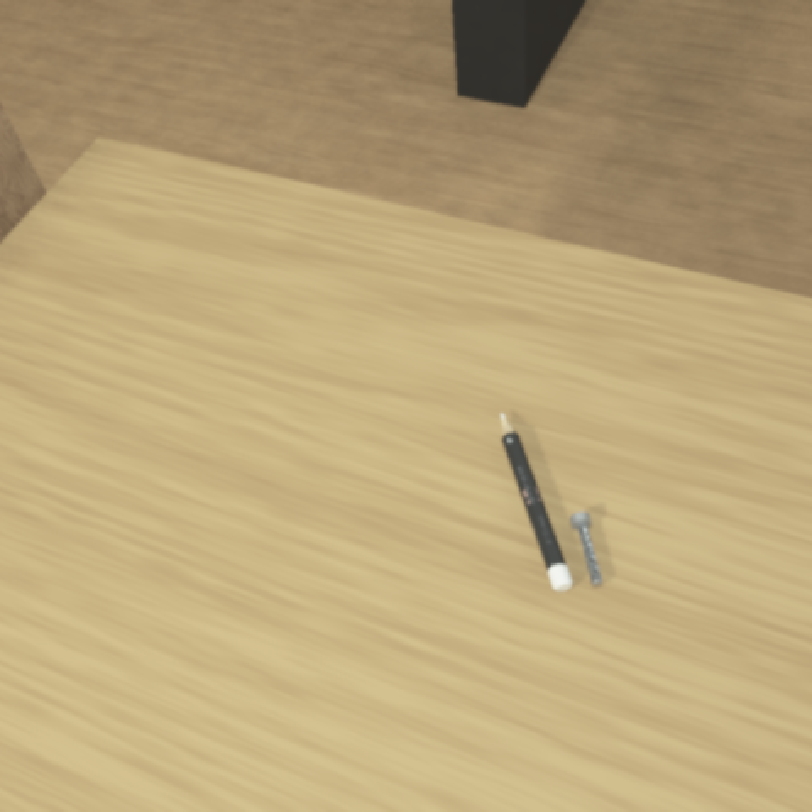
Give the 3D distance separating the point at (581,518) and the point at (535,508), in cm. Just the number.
2.2
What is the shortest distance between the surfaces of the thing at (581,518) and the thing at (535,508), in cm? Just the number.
0.8
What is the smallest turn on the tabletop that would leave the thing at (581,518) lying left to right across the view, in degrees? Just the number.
83
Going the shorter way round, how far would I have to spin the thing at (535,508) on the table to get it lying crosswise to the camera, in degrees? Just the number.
77
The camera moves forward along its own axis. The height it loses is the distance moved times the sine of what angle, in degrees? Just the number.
53
